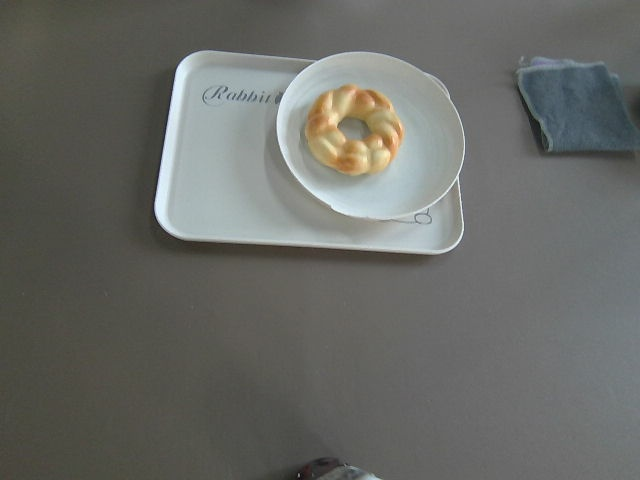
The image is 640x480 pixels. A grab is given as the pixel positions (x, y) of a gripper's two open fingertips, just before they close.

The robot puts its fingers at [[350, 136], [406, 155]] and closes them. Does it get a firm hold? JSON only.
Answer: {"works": true}

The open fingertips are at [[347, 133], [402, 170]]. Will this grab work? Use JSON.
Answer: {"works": true}

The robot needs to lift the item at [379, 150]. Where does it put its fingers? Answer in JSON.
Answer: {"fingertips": [[345, 130], [407, 165]]}

